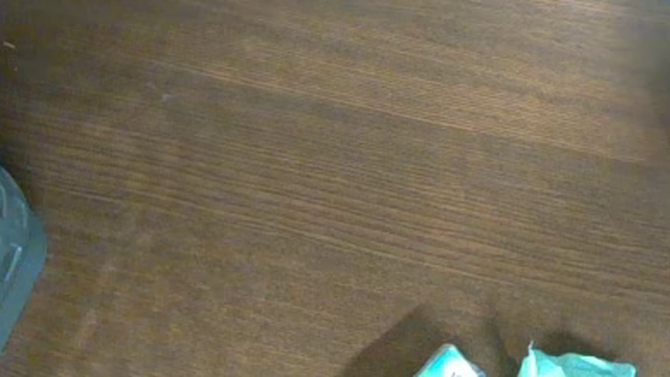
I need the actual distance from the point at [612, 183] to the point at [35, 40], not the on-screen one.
17.2 inches.
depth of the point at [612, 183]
15.0 inches.
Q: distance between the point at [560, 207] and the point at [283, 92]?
8.5 inches.
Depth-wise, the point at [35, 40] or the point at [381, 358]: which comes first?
The point at [381, 358].
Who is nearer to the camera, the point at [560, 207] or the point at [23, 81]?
The point at [560, 207].
